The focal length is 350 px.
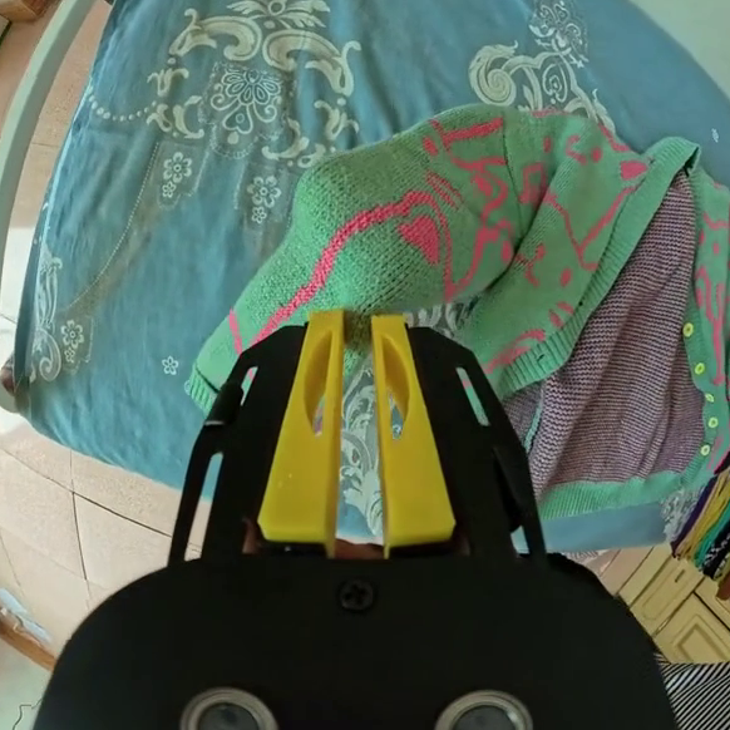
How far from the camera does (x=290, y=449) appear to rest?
78 millimetres

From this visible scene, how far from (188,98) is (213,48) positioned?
0.232 ft

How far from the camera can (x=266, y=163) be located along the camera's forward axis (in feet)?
1.07

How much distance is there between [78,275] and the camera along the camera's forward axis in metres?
0.33

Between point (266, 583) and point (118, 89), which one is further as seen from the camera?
point (118, 89)

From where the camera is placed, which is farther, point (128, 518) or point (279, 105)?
point (128, 518)

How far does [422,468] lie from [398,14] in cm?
47.2

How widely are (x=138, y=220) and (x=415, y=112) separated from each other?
33.3 centimetres

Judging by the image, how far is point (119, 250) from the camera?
1.077ft

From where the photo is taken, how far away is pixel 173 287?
347 millimetres

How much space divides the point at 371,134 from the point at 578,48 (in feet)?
1.10

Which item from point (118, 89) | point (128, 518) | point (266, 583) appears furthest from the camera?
point (128, 518)

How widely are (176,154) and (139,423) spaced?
31.5 centimetres

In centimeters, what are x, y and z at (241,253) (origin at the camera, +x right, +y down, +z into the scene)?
(-13.2, -11.6, 34.9)

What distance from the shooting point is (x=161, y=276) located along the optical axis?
1.124 ft

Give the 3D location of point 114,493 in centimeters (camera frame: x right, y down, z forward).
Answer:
(-91.2, 49.9, 106.7)

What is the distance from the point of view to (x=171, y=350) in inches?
14.22

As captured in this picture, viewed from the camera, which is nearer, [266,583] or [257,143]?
[266,583]

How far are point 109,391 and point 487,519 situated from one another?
44.4 centimetres

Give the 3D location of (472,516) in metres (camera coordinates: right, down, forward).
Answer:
(0.022, 0.031, 0.067)

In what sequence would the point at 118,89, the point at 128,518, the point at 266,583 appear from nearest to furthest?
the point at 266,583
the point at 118,89
the point at 128,518

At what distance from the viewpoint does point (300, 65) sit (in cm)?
29.5

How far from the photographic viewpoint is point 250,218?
342mm
